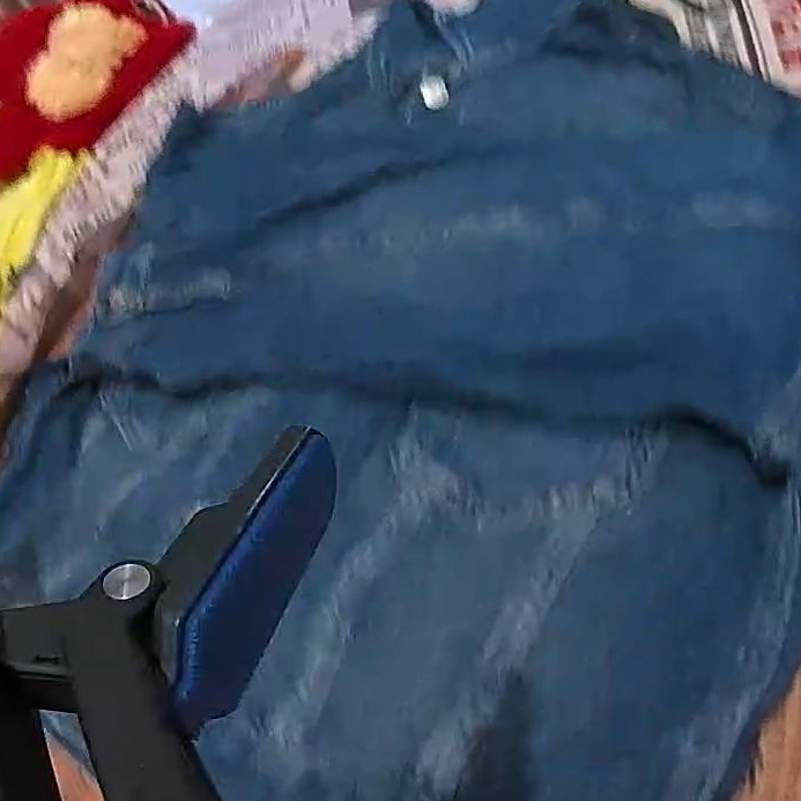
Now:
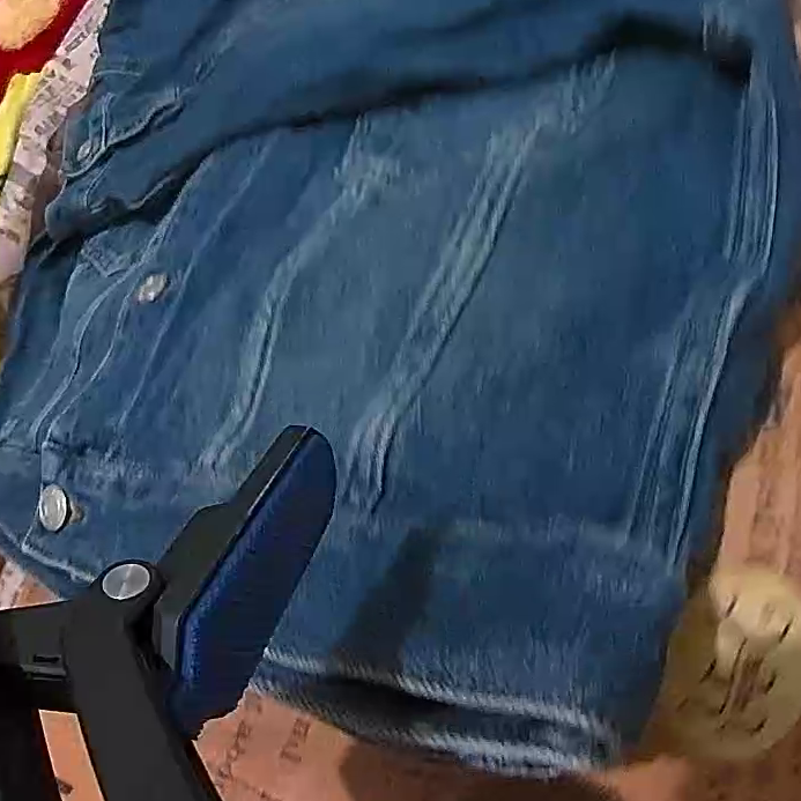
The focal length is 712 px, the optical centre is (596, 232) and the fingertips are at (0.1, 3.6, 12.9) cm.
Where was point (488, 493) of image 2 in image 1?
out of view
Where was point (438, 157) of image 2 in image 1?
[498, 490]
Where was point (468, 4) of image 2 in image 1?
[542, 340]
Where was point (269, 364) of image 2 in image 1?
[339, 662]
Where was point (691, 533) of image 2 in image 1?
out of view
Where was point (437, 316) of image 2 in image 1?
[499, 668]
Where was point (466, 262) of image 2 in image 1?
[525, 624]
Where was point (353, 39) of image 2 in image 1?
[424, 329]
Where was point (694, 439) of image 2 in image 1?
out of view
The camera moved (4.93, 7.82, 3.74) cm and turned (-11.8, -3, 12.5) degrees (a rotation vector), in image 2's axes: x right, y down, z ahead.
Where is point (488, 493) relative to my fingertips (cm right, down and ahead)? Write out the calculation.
Same point in image 1: out of view, so can't triangulate
Estimated depth ~ 14.3 cm
Right of the camera ~ -2.3 cm
Down from the camera ~ 5.5 cm
From the fingertips = (right, down, depth) - fingertips = (-2.3, 5.5, 14.3) - (0.1, 3.6, 12.9) = (-2.4, 1.9, 1.4) cm
If I closed now, would that point be between the fingertips? no
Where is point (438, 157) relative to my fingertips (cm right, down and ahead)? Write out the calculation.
Same point in image 1: (498, 490)
Lens distortion: too large to triangulate
Estimated depth ~ 25.1 cm
Right of the camera = (x - centre x) * depth / focal length = (438 - 596) * 25.1 / 712 = -5.6 cm
Down from the camera = (y - centre y) * depth / focal length = (157 - 232) * 25.1 / 712 = -2.6 cm
From the fingertips = (right, down, depth) - fingertips = (-5.6, -2.6, 25.1) - (0.1, 3.6, 12.9) = (-5.7, -6.2, 12.2) cm
If I closed now, would that point be between the fingertips? no
